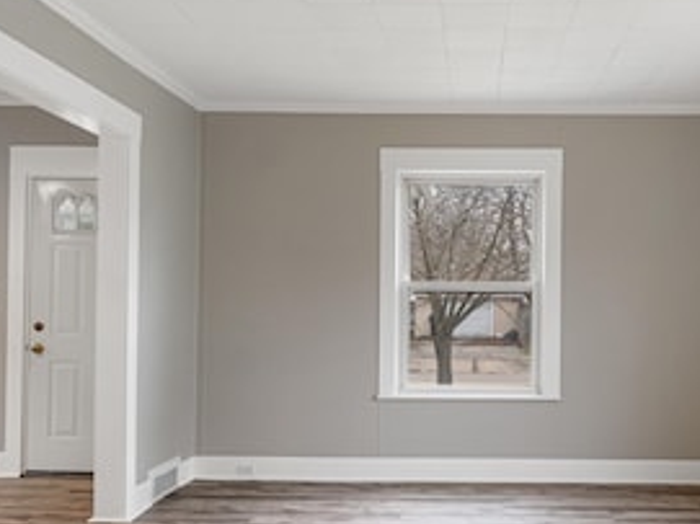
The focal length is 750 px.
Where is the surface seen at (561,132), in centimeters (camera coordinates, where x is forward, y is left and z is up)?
(500, -146, 88)

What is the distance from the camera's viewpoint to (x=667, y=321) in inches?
189

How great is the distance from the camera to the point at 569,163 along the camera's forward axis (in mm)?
4978

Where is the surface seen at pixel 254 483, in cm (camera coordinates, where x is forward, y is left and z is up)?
(511, 60, -149)

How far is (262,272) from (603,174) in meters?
2.42

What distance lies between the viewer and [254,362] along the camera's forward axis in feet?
17.3

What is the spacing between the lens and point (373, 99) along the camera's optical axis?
5086 millimetres

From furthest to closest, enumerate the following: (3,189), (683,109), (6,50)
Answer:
(3,189)
(683,109)
(6,50)

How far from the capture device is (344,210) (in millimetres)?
5233

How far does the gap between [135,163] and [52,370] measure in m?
1.98

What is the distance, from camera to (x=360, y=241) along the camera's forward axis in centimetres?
521

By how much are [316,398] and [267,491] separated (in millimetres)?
686

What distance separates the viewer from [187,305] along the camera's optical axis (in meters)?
5.24

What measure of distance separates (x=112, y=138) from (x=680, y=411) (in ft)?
12.8

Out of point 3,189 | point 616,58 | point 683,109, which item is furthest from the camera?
point 3,189

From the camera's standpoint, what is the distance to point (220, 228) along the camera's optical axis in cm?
538

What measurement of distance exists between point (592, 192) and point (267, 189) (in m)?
2.22

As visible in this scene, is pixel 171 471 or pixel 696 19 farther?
pixel 171 471

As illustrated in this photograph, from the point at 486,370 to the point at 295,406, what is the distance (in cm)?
133

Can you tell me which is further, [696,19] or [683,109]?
[683,109]

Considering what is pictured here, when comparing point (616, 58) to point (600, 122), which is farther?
point (600, 122)

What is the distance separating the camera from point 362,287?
17.0 ft

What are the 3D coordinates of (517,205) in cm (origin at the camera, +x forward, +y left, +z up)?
(516, -119, 40)
